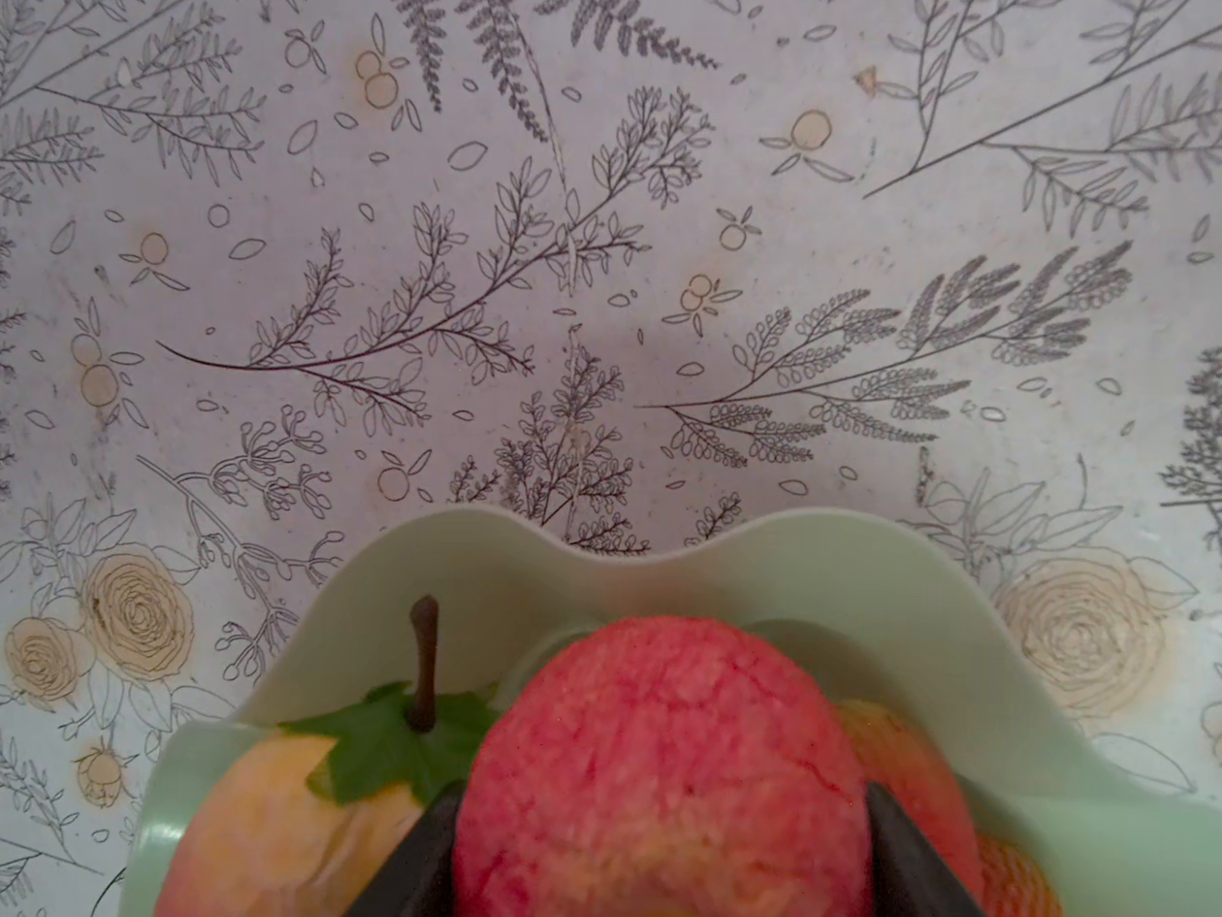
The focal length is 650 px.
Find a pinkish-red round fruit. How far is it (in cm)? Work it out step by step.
Location: (664, 810)
Opposite edges: (462, 807), (864, 807)
Span in the image = 864 - 462 = 402 px
Real span ≈ 4.7 cm
Depth = focal length × real span / span in the image = 650 × 4.7 / 402 = 7.6 cm
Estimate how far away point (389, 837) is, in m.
0.093
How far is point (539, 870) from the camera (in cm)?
6.8
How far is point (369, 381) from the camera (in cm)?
17.6
